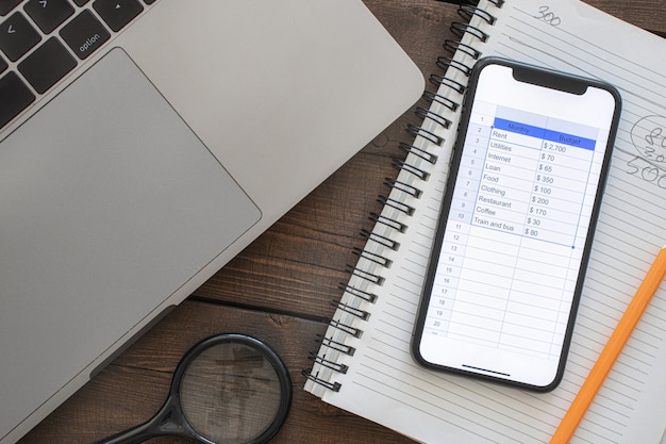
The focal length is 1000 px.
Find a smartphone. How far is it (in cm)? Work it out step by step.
Position in the image: (517, 224)
Opposite edges: (482, 377), (549, 70)
Apparent size = sqrt((549 - 482)^2 + (377 - 70)^2) = 314 px
Physical size ≈ 14.4 cm
Depth = focal length * physical size / apparent size = 1000 * 14.4 / 314 = 45.9 cm
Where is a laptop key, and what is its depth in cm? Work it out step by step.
Position in the image: (47, 65)
Opposite edges: (28, 80), (66, 49)
Apparent size = sqrt((66 - 28)^2 + (80 - 49)^2) = 49 px
Physical size ≈ 2.0 cm
Depth = focal length * physical size / apparent size = 1000 * 2.0 / 49 = 40.8 cm
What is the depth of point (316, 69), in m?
0.435
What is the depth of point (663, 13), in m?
0.478
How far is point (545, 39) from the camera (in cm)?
46.7
